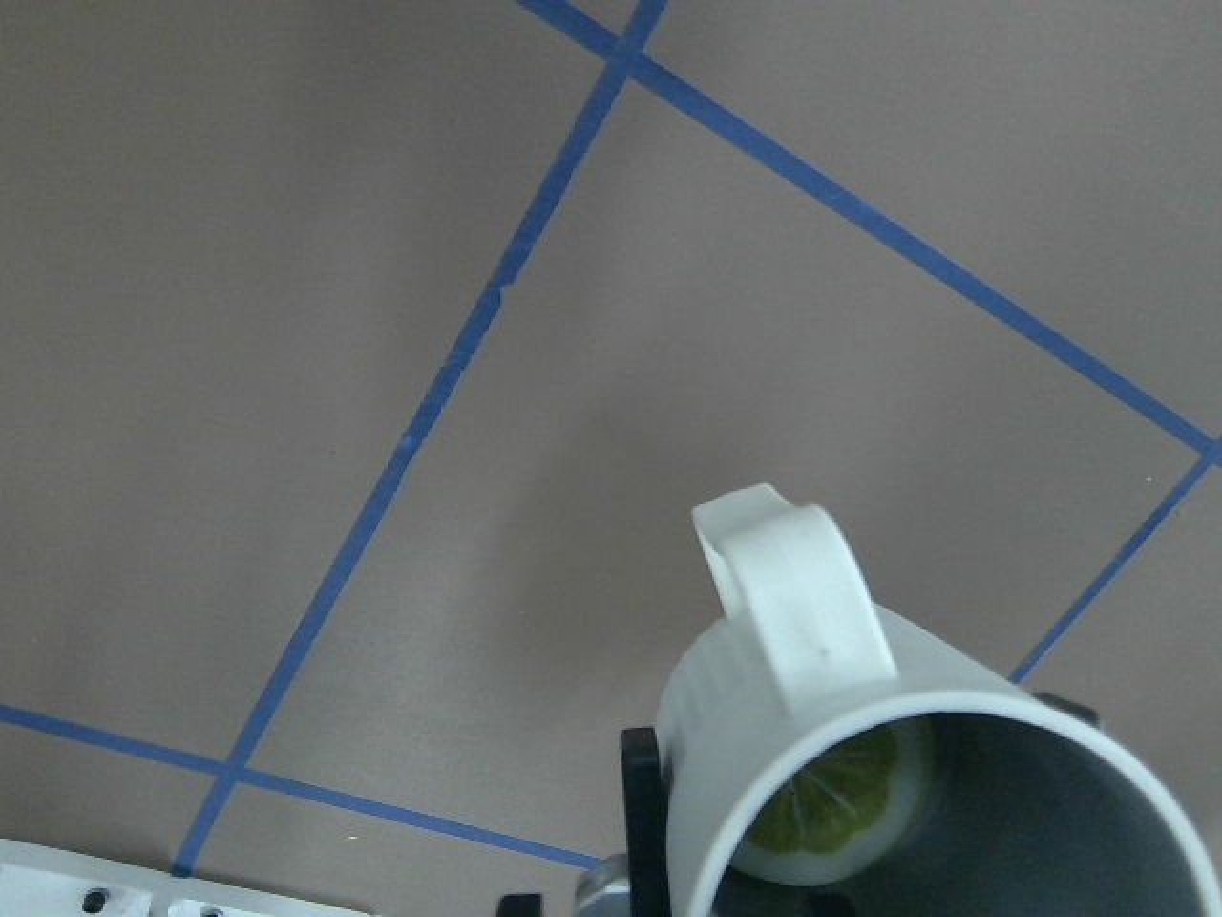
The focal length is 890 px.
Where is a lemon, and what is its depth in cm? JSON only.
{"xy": [850, 803], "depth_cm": 21.9}
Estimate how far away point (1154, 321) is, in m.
0.446
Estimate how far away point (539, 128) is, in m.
0.351
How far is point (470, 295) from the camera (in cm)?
37.6
